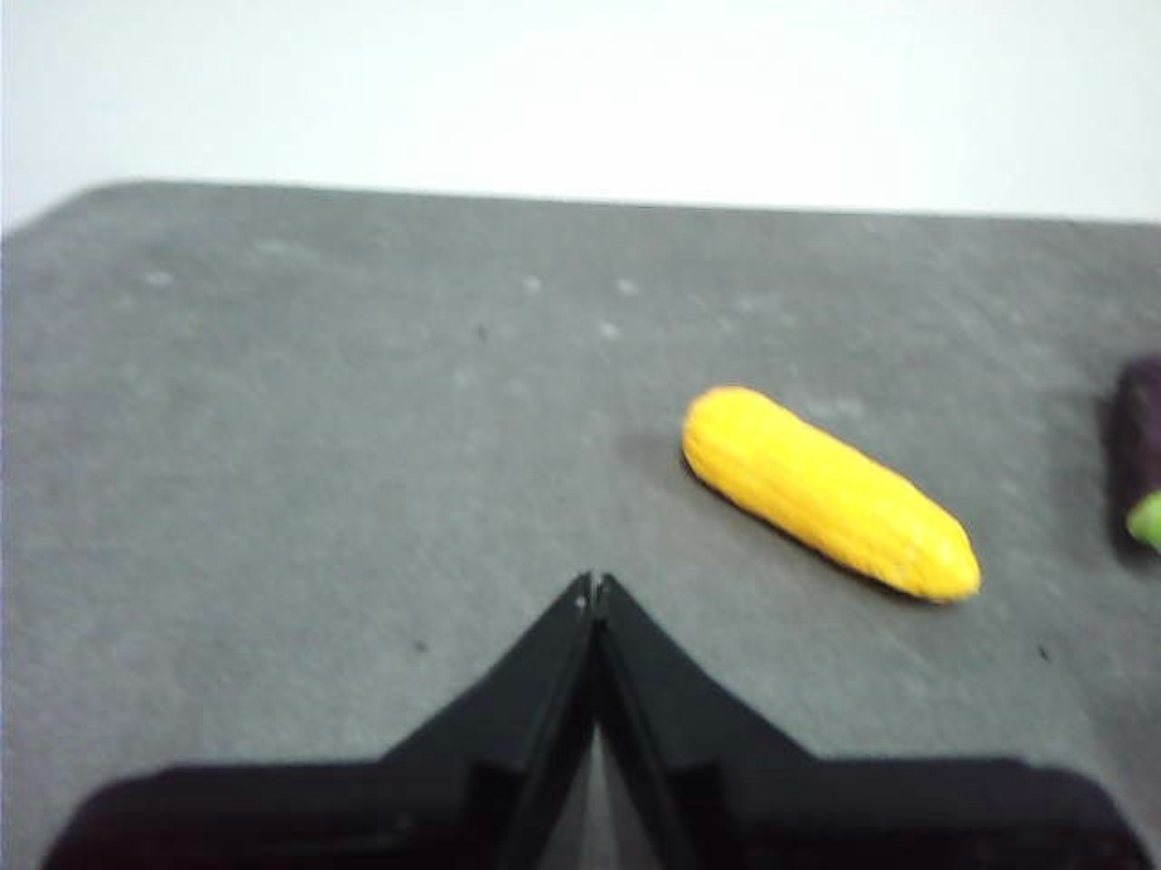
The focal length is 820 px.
Question: Quick check: width of the yellow ridged vegetable (inches)? Tell me briefly.
Answer: About 1.6 inches.

Question: What length does the yellow ridged vegetable have (inches)? Tell me briefly.
Answer: close to 5.3 inches

Question: How far off is the yellow ridged vegetable located at (764, 457) from the eggplant located at (1134, 443) (inches)? Tell me briefly.
Answer: My estimate is 7.7 inches.

Question: Figure out whether the yellow ridged vegetable or the eggplant is nearer the camera. Tell me briefly.
Answer: Closer: the yellow ridged vegetable

